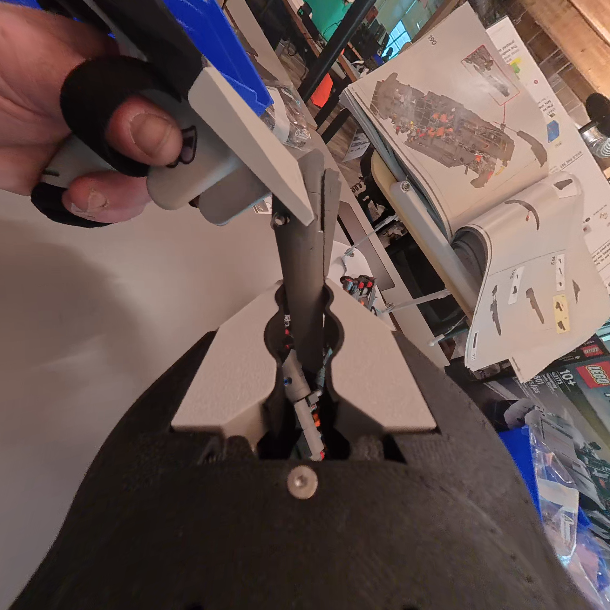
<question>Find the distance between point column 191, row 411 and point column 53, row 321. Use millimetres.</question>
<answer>194</answer>
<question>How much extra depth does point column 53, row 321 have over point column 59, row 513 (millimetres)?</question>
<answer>36</answer>
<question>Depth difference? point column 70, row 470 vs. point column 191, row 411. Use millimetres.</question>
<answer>93</answer>
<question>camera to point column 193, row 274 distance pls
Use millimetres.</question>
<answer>279</answer>
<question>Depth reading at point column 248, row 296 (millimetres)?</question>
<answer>317</answer>
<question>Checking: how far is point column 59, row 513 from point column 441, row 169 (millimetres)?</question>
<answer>474</answer>
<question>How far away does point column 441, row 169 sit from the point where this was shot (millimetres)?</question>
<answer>332</answer>
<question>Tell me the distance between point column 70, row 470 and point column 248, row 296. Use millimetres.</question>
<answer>209</answer>
